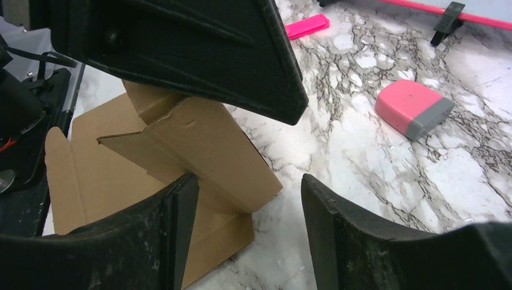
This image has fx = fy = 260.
1. To reach the pink eraser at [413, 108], what x, y, z offset in millimetres should be added to the fingertip position? Axes are the camera's: x right, y down, z forward.
(137, -51, 71)
